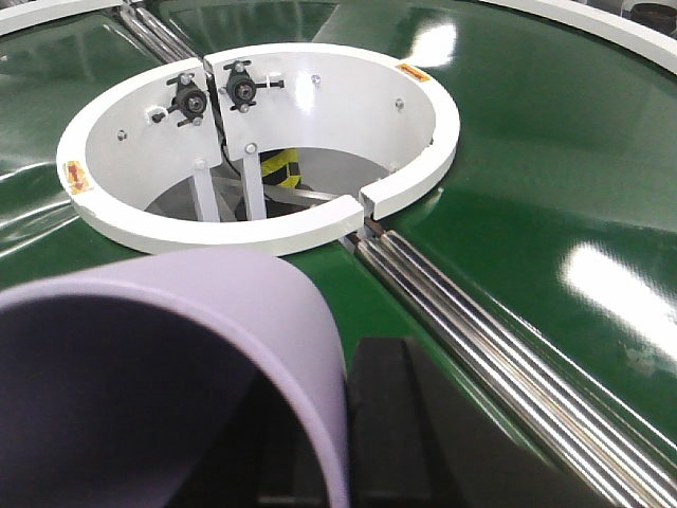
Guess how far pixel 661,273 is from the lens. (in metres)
about 0.639 m
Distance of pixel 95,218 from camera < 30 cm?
no
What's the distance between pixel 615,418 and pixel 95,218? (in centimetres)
about 63.0 cm
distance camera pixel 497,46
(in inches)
about 45.4 in
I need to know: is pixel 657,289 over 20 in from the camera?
yes
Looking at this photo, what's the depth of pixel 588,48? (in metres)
about 1.138 m
